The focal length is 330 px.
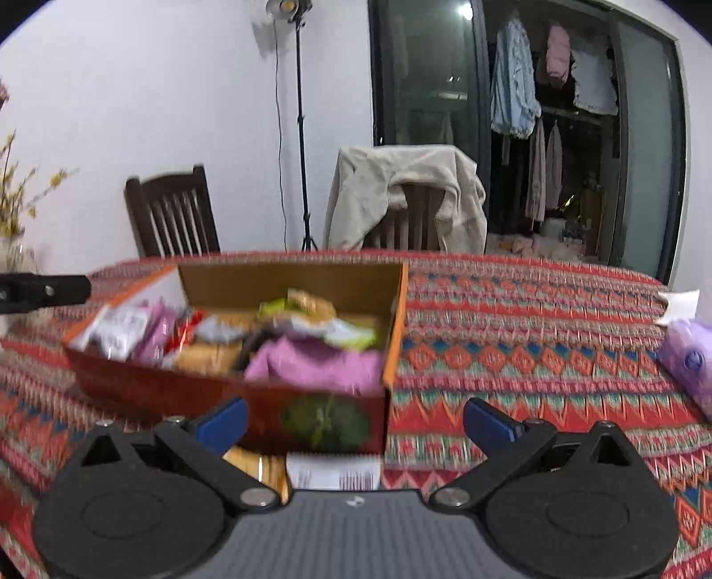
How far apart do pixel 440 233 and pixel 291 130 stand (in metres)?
1.093

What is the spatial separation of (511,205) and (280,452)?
3.356 meters

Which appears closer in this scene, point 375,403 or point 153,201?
point 375,403

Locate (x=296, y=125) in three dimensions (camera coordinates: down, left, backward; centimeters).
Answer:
(-108.0, 33.2, -156.8)

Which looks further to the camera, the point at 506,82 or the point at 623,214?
the point at 506,82

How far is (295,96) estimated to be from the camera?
1.488 metres

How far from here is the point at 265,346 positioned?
24.5cm

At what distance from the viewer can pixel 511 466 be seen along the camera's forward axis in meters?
0.065

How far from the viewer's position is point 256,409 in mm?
206

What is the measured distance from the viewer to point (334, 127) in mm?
1613

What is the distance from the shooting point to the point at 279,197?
1.722 metres

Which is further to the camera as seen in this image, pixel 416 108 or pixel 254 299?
pixel 416 108

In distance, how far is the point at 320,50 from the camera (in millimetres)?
1375

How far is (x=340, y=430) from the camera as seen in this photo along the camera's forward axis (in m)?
0.201

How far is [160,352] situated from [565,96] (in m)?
3.273

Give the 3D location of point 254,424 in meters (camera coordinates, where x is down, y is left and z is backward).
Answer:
(0.071, 0.071, -0.215)

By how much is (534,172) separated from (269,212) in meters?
2.379
